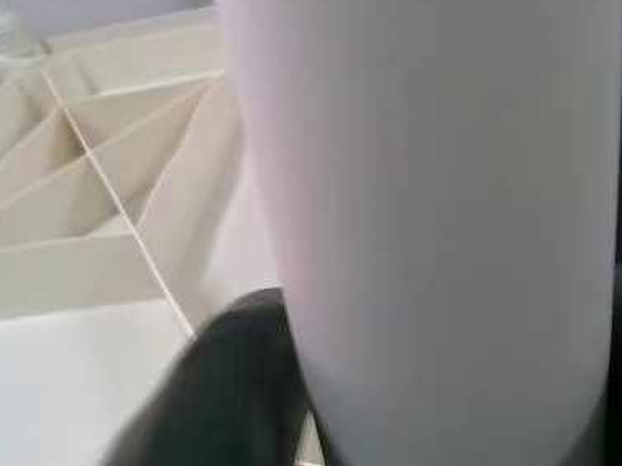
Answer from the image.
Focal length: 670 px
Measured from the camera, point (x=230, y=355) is 7.0 centimeters away.
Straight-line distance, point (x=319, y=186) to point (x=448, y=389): 2.3 centimeters.
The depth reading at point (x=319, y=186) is 5.9 centimeters.
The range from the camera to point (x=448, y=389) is 6.2 centimeters.
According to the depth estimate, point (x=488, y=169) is 5.4 centimeters from the camera.
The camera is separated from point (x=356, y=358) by 6.4 centimeters.
